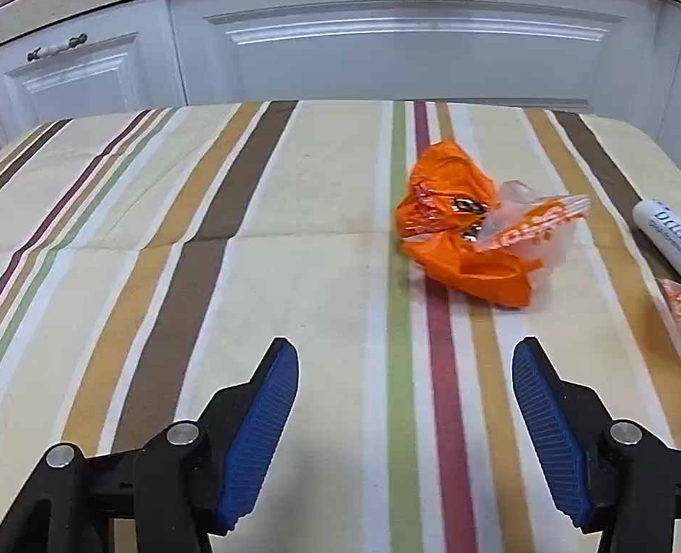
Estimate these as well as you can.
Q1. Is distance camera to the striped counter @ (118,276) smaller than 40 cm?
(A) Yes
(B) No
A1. A

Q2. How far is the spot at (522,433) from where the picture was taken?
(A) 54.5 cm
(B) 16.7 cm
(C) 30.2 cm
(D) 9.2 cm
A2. B

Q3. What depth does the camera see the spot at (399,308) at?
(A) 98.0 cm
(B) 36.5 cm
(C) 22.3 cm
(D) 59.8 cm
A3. C

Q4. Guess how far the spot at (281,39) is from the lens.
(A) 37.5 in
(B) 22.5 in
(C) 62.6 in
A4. B

